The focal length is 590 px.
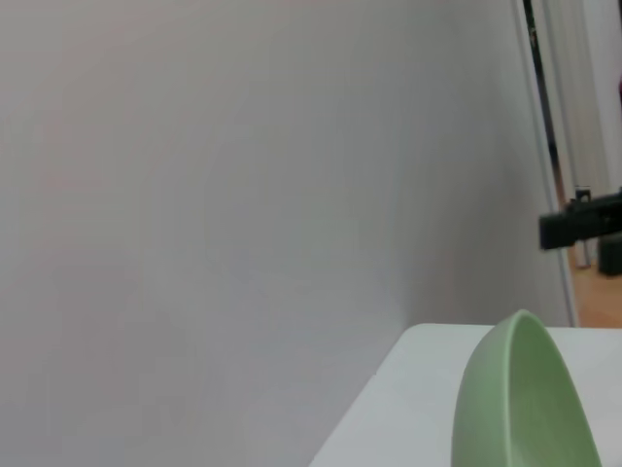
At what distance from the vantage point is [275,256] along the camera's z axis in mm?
591

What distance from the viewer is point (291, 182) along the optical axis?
0.62 metres

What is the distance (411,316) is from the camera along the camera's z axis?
2.674 ft

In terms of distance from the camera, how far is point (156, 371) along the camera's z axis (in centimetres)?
46.7

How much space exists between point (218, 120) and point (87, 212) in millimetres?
164

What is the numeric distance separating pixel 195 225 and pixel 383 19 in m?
0.46

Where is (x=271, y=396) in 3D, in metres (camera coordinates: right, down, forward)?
(-0.032, 0.154, 0.571)

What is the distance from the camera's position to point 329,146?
26.99 inches

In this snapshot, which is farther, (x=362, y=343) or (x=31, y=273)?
(x=362, y=343)

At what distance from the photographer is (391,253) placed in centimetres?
78.4

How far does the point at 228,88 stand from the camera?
0.56 m

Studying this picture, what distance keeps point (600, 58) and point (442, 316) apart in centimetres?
160.4

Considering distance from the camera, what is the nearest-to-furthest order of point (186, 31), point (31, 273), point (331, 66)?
1. point (31, 273)
2. point (186, 31)
3. point (331, 66)

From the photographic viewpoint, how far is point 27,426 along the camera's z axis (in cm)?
38.5

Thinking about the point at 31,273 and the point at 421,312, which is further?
the point at 421,312

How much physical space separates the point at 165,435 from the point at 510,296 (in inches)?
33.03

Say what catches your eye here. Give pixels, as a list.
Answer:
- plate (524, 393)

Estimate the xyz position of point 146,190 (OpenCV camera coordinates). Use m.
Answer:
(-0.127, -0.037, 0.475)
